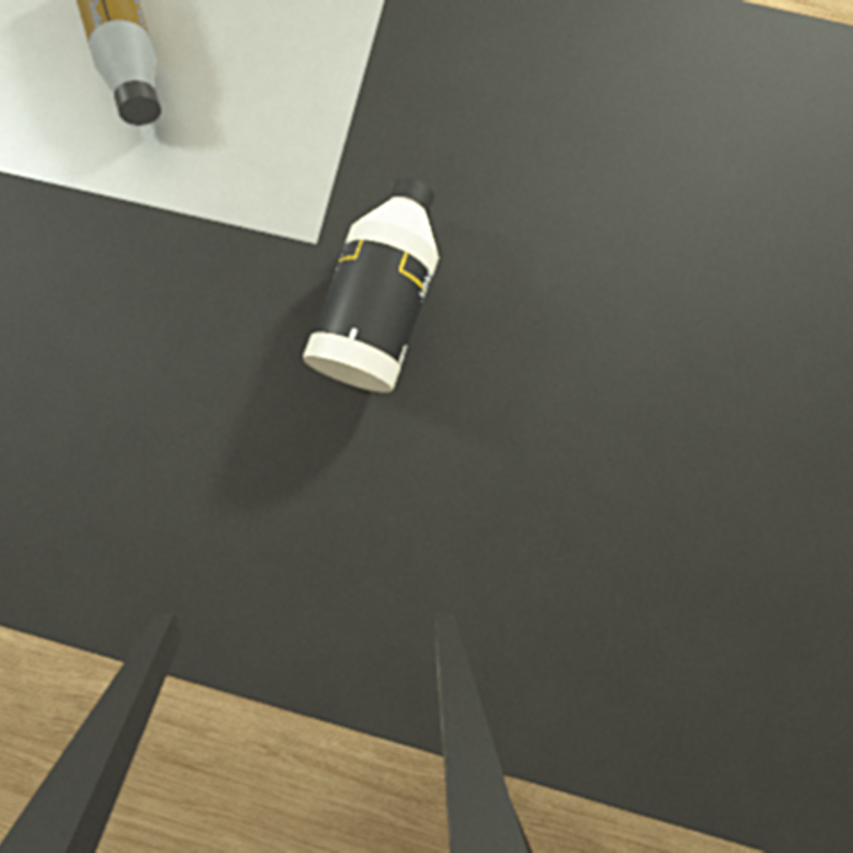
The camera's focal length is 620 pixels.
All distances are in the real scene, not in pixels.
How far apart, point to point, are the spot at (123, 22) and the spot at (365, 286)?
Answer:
26cm
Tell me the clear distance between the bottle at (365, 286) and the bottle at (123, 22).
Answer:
17cm
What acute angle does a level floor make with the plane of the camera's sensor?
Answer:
9°
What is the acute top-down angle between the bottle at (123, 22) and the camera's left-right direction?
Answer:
71°
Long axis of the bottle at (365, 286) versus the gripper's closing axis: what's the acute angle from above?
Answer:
70°
